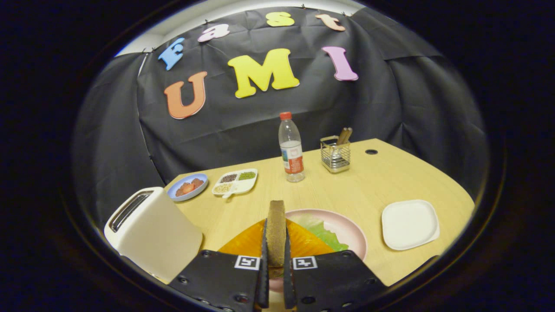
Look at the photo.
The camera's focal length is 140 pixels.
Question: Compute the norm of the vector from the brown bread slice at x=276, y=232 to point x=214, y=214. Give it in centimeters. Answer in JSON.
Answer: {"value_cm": 31.0}

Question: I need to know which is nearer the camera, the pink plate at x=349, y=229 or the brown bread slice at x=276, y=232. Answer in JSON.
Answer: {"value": "brown bread slice"}

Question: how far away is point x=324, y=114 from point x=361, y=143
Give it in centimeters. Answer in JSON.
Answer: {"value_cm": 27.4}

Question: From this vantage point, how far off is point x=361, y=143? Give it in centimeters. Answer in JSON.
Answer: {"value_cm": 62.9}

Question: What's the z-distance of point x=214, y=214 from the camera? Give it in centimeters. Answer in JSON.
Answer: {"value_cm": 32.5}

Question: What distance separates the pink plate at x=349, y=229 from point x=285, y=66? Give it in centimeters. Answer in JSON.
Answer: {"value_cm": 84.5}

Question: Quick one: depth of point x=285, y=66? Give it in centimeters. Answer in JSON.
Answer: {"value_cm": 60.3}

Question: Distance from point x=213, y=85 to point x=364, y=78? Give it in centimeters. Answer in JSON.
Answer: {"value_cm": 91.3}

